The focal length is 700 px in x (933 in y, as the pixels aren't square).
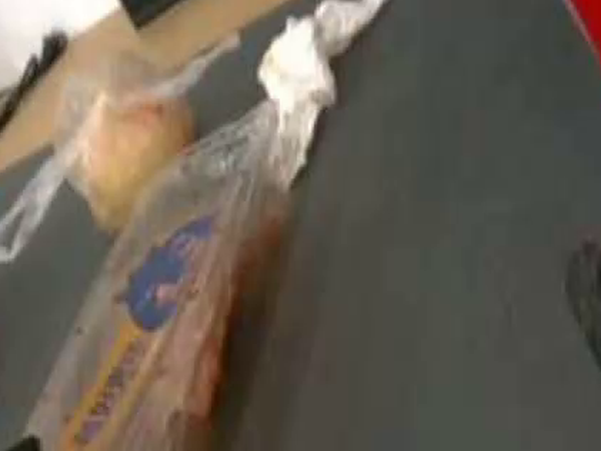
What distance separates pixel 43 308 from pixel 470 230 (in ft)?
0.937

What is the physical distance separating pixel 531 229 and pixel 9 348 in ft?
1.075

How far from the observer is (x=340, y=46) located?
1.401 feet

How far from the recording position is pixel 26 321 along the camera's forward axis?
442mm

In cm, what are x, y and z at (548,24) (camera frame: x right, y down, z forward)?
(11.0, -6.8, 33.3)

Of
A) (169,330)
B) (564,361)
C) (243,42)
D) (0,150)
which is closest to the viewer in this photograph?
(564,361)

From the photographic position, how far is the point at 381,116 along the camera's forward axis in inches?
14.25

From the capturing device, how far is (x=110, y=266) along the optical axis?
13.75 inches

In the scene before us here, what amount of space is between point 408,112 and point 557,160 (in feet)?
0.294

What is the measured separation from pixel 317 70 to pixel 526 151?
137 mm

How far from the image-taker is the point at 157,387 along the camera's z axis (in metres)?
0.264

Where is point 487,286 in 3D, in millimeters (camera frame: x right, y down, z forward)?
(66, 17, 260)

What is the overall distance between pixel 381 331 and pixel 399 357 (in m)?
0.014

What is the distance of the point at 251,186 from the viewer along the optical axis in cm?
32.6

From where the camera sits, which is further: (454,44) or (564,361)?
(454,44)

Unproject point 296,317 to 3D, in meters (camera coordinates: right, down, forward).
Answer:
(-0.003, 0.030, 0.305)

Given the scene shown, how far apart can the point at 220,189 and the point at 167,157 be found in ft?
0.366

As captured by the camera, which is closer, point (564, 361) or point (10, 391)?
point (564, 361)

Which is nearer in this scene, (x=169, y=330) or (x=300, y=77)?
(x=169, y=330)

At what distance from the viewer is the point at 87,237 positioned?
0.468 metres

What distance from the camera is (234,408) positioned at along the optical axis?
0.955ft

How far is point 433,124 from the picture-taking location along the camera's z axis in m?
0.335

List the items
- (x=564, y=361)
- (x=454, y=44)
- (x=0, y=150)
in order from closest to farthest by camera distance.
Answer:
(x=564, y=361)
(x=454, y=44)
(x=0, y=150)
